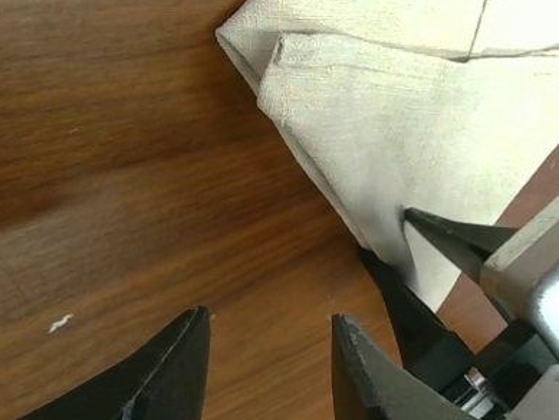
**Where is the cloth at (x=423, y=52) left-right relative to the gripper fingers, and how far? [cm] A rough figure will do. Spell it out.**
right: six centimetres

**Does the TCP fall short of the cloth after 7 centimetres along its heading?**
yep

